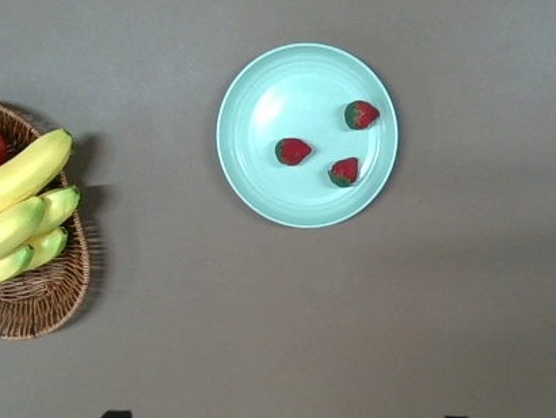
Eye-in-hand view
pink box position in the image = No pink box in this image.
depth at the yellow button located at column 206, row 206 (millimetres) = Yellow button not visible.
